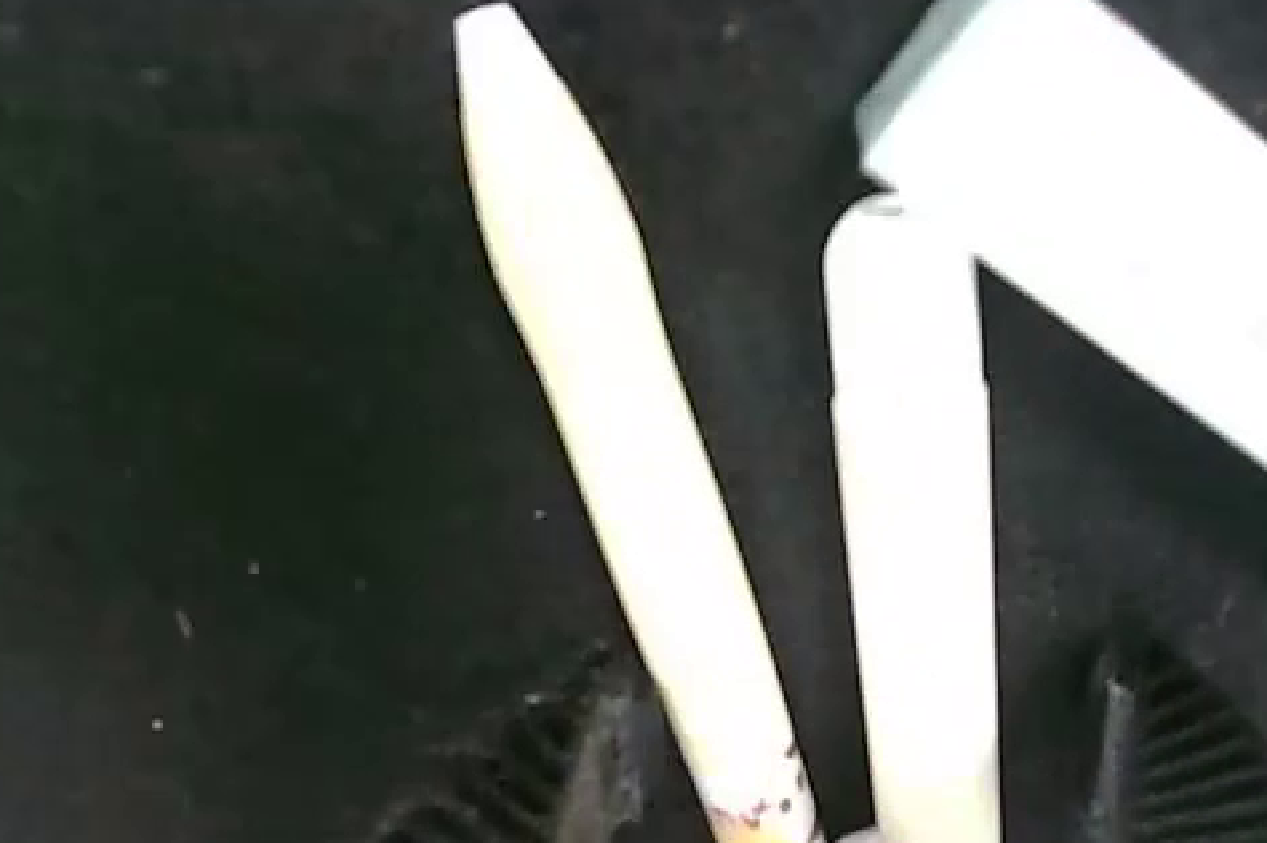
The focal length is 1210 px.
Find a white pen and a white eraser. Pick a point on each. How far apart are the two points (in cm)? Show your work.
White pen: at (910, 494), depth ≈ 10.1 cm
White eraser: at (1252, 281), depth ≈ 9.1 cm
Offset in the image plane ≈ 2.9 cm
Depth offset = 10.1 − 9.1 = 1.0 cm
Total distance = √(offset in the image plane² + depth offset²) = √(2.9² + 1.0²) = 3.1 cm
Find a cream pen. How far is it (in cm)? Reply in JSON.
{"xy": [633, 481], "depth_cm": 10.3}
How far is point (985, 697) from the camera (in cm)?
11.4
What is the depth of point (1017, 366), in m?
0.102
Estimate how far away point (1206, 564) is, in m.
0.108
